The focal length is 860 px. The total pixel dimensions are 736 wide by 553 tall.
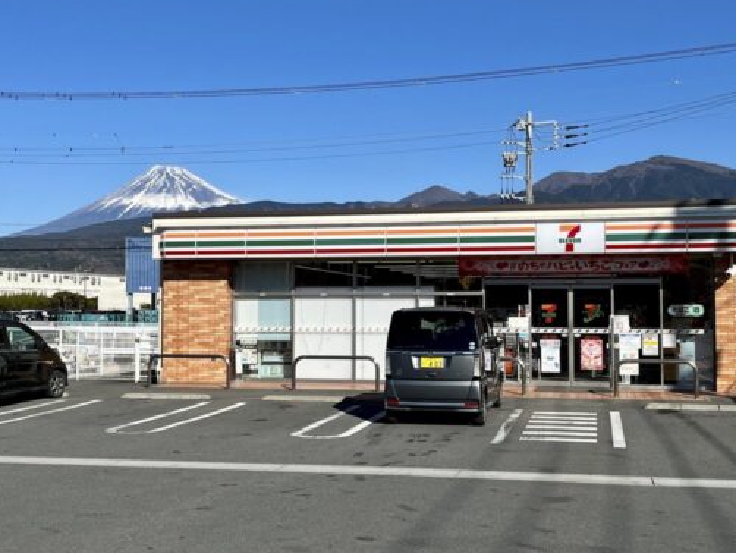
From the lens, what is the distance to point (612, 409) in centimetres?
1529

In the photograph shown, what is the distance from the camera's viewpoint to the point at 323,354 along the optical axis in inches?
802

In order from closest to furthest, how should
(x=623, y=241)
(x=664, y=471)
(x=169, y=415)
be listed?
(x=664, y=471)
(x=169, y=415)
(x=623, y=241)

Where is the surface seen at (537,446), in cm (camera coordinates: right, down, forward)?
(224, 225, 1146)

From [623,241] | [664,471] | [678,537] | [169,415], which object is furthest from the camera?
[623,241]

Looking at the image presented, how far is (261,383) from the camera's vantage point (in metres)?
20.1

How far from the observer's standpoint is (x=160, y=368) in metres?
20.8

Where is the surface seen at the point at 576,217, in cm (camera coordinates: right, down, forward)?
(444, -125, 1831)

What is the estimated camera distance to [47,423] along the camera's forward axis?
1395cm

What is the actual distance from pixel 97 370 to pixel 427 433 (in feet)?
46.8

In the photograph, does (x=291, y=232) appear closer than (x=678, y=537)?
No

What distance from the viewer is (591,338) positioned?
18880mm

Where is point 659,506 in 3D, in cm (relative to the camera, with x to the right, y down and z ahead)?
(268, 212, 797)

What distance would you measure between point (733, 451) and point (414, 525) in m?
5.92

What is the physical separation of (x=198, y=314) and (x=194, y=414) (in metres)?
5.50

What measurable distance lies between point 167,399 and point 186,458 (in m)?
6.93

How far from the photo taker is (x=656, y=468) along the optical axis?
32.6 ft

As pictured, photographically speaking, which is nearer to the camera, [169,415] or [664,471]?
[664,471]

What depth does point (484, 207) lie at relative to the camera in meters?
18.9

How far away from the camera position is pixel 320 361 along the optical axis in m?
20.3

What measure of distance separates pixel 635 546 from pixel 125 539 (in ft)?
12.9

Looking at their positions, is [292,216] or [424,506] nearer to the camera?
[424,506]

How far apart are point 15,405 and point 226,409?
4.11 metres
